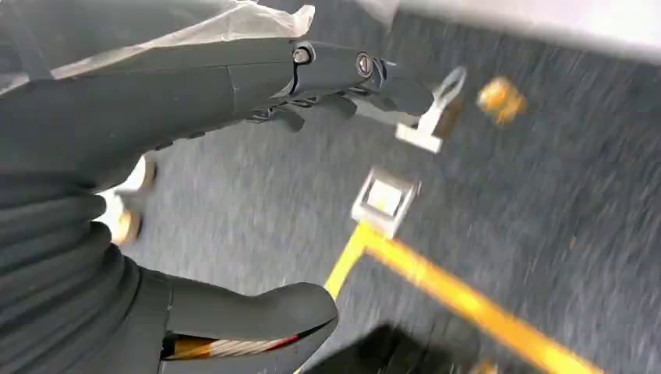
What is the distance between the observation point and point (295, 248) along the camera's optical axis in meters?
0.791

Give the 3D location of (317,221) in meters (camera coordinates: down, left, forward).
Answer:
(0.075, 0.044, 0.779)

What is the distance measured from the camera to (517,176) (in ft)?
2.011

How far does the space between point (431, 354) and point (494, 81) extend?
1.772 feet

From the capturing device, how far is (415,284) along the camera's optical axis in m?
0.649

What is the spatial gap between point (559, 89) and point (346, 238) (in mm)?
503

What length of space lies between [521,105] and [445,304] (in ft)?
1.328

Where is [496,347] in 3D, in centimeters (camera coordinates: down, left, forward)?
(26.8, -27.1, 55.9)

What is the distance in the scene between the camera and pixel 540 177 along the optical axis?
1.959ft

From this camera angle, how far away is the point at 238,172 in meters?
0.925

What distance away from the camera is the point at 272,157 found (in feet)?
2.887

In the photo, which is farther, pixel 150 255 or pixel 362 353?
pixel 150 255

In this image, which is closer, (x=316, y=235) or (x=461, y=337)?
(x=461, y=337)

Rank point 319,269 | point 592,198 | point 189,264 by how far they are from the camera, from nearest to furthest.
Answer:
point 592,198
point 319,269
point 189,264

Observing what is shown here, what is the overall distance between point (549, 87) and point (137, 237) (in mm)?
1179

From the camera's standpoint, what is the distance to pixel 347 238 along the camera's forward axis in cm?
73.6

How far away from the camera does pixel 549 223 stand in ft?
1.887

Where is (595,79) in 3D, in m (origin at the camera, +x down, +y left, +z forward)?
(-0.196, -0.464, 0.590)

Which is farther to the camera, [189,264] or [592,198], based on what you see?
[189,264]

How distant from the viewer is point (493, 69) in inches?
26.53

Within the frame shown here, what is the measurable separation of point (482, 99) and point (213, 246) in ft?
2.471

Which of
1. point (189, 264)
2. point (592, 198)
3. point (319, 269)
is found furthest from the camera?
point (189, 264)

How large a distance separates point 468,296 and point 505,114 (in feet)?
1.159
